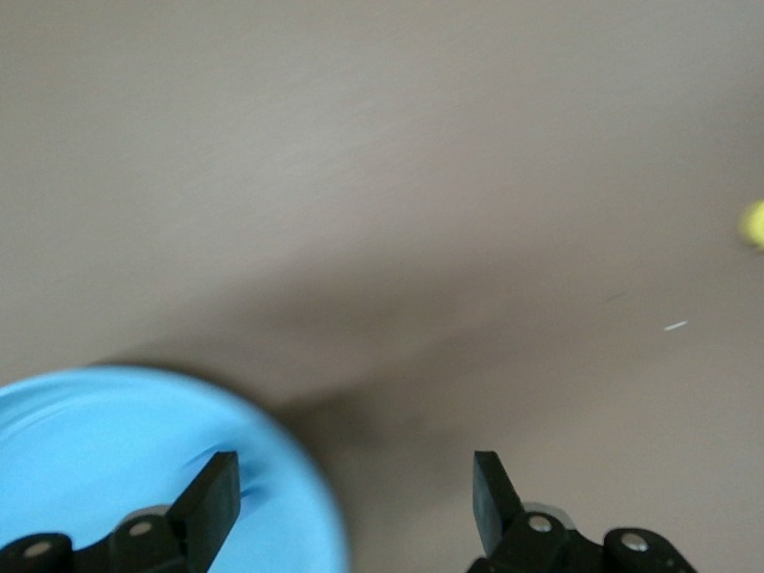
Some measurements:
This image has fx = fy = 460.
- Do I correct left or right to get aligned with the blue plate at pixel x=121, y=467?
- Left.
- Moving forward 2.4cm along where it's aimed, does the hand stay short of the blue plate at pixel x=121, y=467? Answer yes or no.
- Yes.
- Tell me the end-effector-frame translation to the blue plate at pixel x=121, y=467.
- Left 11.1cm, down 2.2cm and forward 4.3cm.
